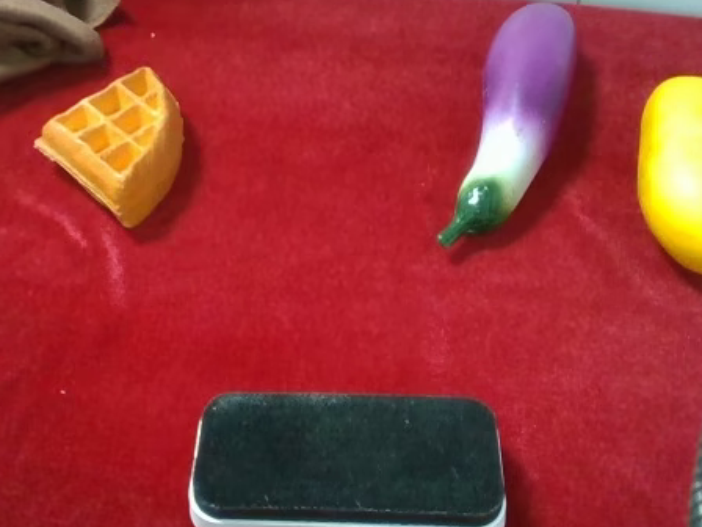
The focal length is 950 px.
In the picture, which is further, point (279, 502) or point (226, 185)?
point (226, 185)

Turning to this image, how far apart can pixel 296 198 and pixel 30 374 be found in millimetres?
171

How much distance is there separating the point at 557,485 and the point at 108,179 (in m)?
0.268

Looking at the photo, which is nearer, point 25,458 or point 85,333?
point 25,458

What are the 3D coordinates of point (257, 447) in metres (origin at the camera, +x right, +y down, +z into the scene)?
(-0.039, 0.076, 0.396)

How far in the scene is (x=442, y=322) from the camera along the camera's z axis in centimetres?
47.7

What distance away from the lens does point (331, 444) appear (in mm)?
397

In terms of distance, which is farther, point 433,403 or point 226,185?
point 226,185

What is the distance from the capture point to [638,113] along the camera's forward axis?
58.0 cm

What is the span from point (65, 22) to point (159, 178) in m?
0.142

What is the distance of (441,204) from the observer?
0.529m

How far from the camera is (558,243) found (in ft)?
1.676

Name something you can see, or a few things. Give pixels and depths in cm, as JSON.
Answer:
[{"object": "red desk", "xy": [317, 247], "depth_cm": 50.9}, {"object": "toy eggplant", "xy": [517, 112], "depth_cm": 52.1}]

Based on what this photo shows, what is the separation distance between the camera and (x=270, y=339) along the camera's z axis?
47.0 cm

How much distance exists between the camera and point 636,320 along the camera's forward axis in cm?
47.9

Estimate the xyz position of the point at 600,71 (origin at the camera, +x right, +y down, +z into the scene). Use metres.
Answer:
(0.156, -0.121, 0.606)

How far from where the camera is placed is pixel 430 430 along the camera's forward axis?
402mm

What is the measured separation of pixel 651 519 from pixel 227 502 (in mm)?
177
